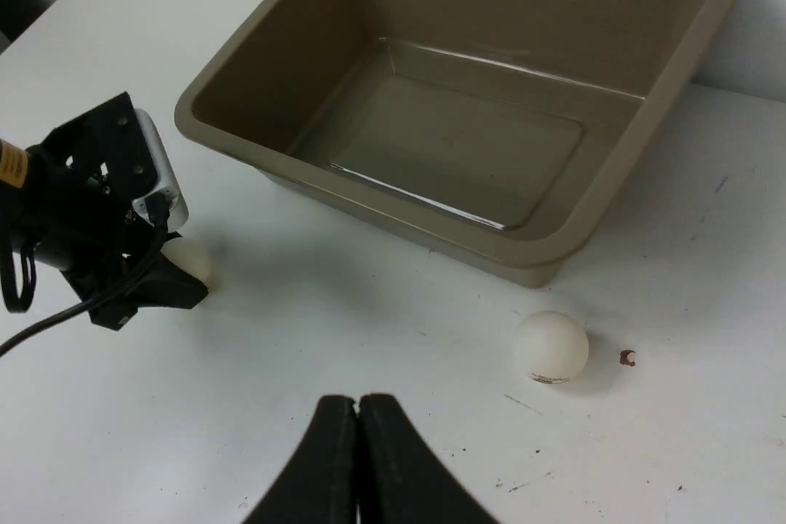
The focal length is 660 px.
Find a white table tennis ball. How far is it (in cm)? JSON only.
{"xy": [551, 340], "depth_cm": 35.4}
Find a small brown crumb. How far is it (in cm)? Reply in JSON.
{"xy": [629, 354], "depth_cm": 37.6}
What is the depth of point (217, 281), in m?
0.501
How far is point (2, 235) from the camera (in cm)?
34.5
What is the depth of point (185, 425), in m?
0.447
